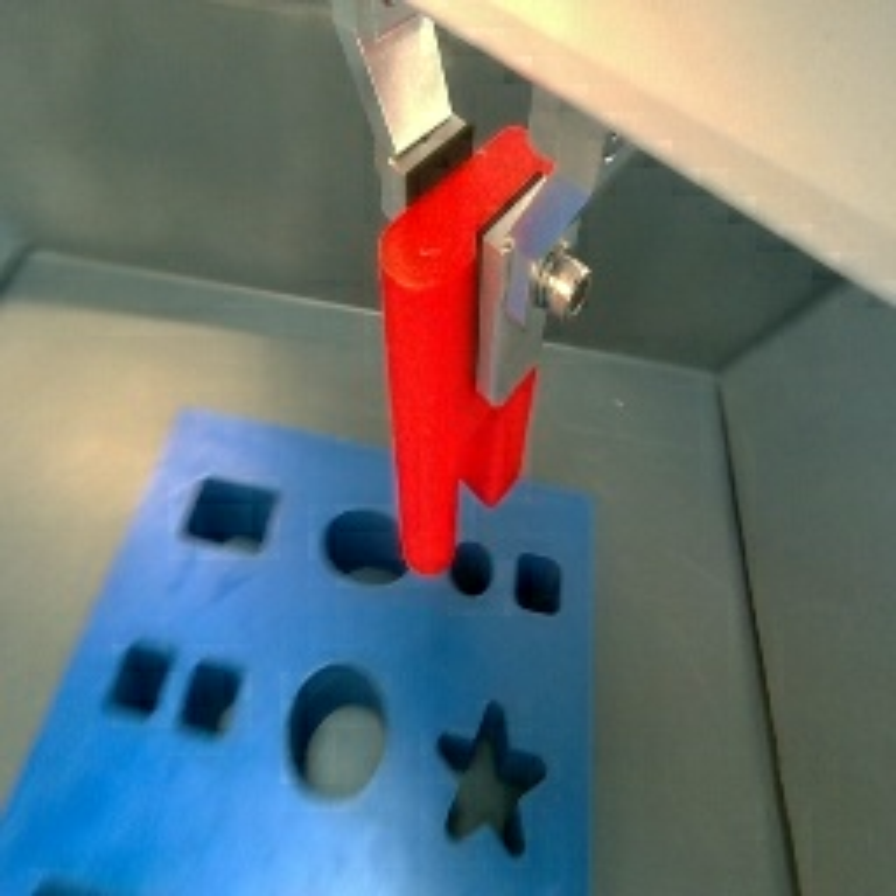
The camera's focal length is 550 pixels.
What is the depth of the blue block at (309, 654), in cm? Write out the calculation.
Real size ≈ 23.3 cm
Edge pixels: (75, 654), (589, 654)
Size in the image = 589 − 75 = 514 px
Depth = focal length × real size / size in the image = 550 × 23.3 / 514 = 24.9 cm
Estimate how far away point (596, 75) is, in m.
0.071
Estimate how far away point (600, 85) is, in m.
0.072
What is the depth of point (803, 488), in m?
0.317
